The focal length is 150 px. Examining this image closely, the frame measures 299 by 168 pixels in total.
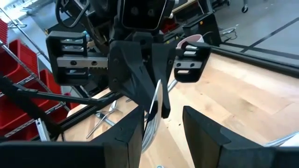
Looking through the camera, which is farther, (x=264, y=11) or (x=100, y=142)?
(x=264, y=11)

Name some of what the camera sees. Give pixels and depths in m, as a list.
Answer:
- blade (156,99): 0.118 m

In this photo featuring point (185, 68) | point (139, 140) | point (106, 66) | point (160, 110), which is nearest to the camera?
point (139, 140)

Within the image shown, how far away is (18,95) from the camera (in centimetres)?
54.2

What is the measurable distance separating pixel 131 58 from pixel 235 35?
2918mm

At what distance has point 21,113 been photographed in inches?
58.97

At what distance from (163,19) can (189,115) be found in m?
0.122

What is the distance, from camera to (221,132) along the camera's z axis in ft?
0.220

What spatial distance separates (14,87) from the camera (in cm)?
53.2

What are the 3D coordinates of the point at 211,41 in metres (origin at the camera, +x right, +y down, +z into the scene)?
(1.044, -0.729, 2.512)

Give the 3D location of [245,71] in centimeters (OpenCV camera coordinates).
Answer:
(26.8, -3.9, 42.0)

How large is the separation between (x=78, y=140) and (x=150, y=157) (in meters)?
0.331

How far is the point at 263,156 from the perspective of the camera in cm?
4.1

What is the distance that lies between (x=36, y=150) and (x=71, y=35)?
0.434 ft

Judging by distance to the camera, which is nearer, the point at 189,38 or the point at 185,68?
the point at 185,68

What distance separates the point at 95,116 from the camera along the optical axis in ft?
2.056

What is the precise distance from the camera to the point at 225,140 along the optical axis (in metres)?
0.061

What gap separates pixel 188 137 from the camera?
9.3cm
